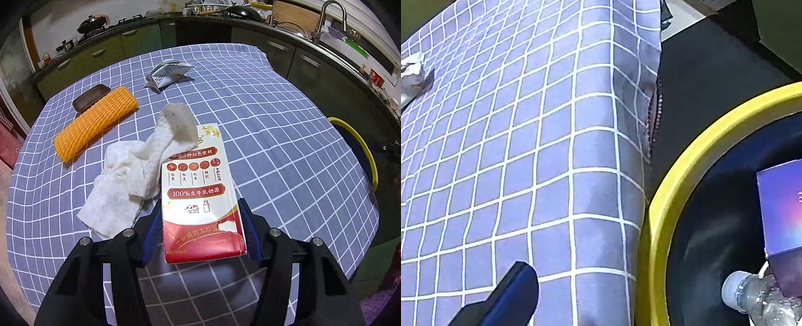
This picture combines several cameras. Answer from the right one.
the plastic bottle near [769, 306] z distance from camera ... 229 millimetres.
front-most of the spot at pixel [527, 217], the spot at pixel [517, 17] ... The spot at pixel [527, 217].
the spot at pixel [713, 268] camera range ... 254 millimetres.
proximity winner the spot at pixel [694, 170] vs the spot at pixel [533, 79] ... The spot at pixel [694, 170].
depth at the spot at pixel [596, 20] ... 278 millimetres.
distance from camera to the spot at pixel [492, 249] ... 197 millimetres.
